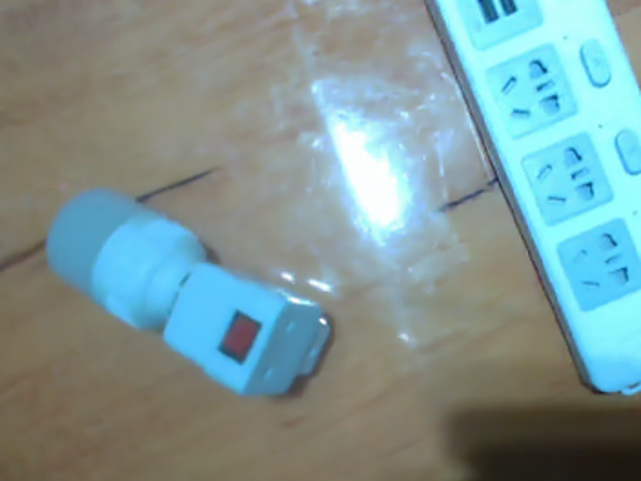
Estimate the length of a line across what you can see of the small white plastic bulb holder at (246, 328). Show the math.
True span ≈ 12.8 cm
Edge pixels: (55, 219), (311, 369)
Span in pixels = sqrt((311 - 55)^2 + (369 - 219)^2) = 297 px
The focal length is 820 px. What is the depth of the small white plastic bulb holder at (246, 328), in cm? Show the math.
Distance from the camera = focal length * true span / span in pixels = 820 * 12.8 / 297 = 35.3 cm
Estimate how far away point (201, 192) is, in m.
0.40
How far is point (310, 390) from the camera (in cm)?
40.8
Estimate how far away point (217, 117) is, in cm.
39.9
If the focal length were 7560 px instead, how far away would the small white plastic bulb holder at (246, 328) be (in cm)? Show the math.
Distance from the camera = focal length * true span / span in pixels = 7560 * 12.8 / 297 = 325.8 cm
